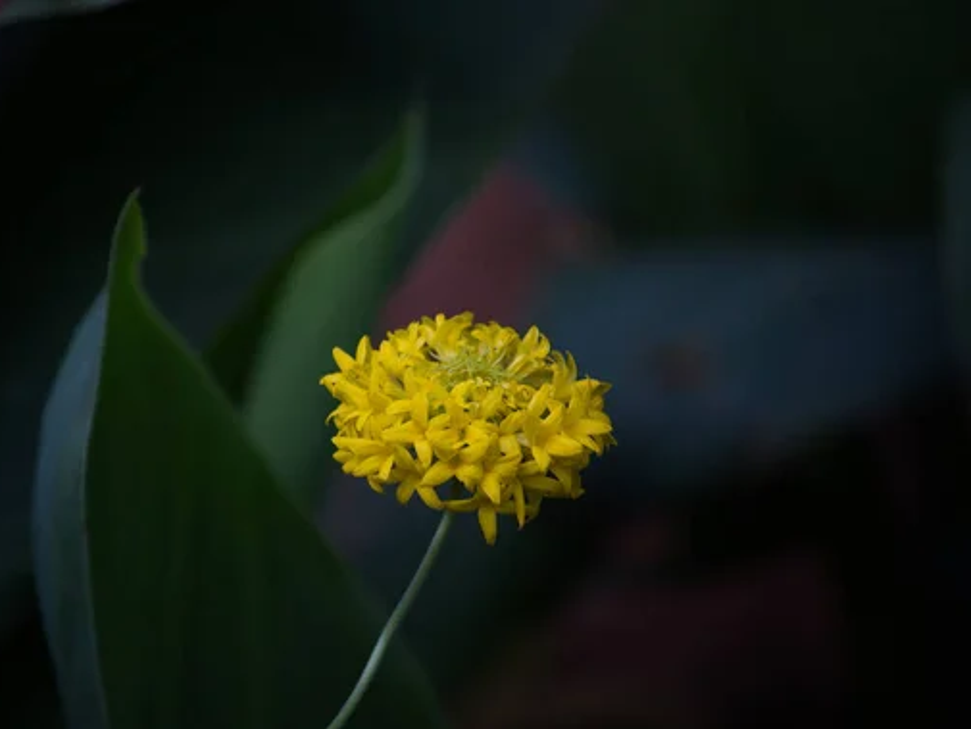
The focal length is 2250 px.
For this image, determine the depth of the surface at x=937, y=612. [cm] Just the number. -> 53.9
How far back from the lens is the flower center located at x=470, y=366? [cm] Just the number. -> 30.1
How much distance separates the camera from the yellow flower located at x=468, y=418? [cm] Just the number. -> 29.1
